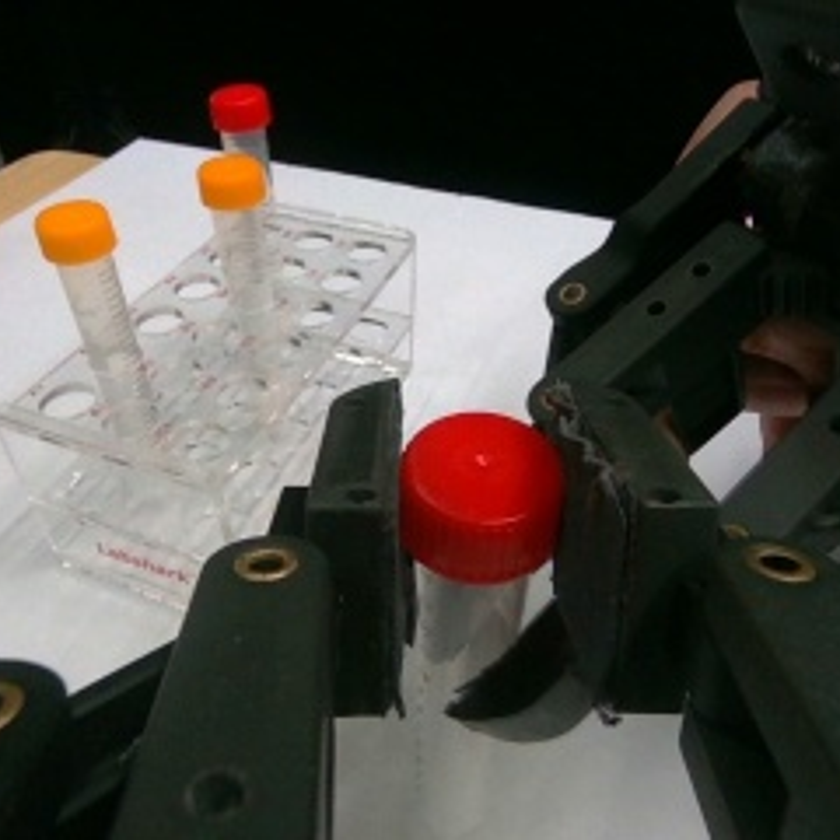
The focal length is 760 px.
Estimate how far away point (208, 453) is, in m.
0.220
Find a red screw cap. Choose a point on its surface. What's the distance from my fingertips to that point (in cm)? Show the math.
Where the fingertips would meet: at (470, 471), depth ≈ 11.4 cm
Red screw cap: at (481, 463), depth ≈ 10.0 cm
Forward = object depth − fingertip depth = 10.0 − 11.4 = -1.4 cm
Right of the fingertips ≈ 0.0 cm
Down from the fingertips ≈ -0.2 cm
Total distance = √(forward² + right² + down²) = √((-1.4)² + 0.0² + (-0.2)²) = 1.4 cm
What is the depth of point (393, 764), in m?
0.222
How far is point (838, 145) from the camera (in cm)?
12.7
